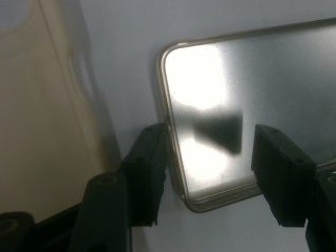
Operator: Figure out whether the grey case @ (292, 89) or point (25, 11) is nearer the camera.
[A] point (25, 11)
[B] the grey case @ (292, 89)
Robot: A
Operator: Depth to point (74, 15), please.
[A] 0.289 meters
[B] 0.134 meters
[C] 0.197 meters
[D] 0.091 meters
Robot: D
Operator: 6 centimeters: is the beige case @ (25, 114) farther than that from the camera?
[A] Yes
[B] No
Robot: A
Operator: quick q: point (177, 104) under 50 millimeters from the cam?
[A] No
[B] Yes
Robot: A
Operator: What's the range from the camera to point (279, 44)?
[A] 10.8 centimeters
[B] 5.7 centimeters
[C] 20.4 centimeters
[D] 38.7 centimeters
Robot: A
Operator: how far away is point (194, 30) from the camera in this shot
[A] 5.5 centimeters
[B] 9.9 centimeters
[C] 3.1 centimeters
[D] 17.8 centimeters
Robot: B
